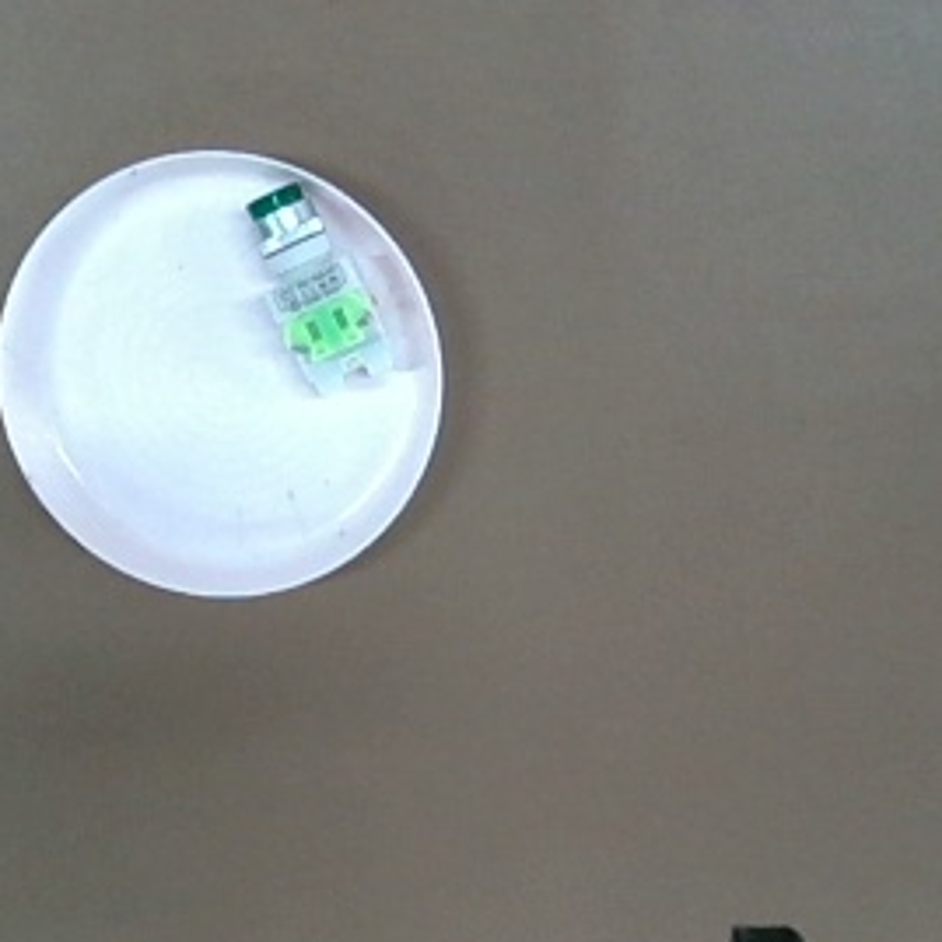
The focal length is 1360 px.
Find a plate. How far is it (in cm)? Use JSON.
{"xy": [169, 425], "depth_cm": 57.7}
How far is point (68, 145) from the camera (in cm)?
55.8
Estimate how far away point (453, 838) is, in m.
0.608
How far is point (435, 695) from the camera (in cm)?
59.5
